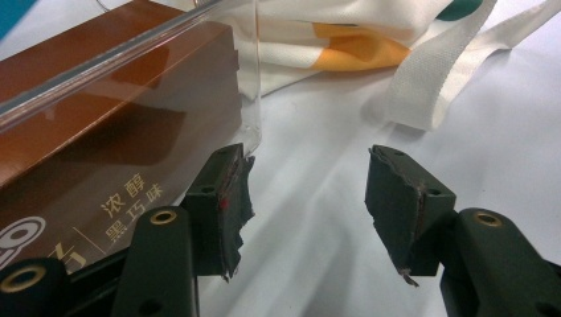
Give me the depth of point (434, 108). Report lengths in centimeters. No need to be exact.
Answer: Somewhere near 13 cm.
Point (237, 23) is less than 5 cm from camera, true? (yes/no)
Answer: no
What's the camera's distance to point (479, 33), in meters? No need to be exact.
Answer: Estimated at 0.22 m.
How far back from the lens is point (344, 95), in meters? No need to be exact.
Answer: 0.18 m, roughly.
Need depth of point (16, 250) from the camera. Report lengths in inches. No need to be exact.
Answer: Depth: 3 in.
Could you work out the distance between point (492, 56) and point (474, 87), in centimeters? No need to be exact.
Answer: The distance is about 5 cm.
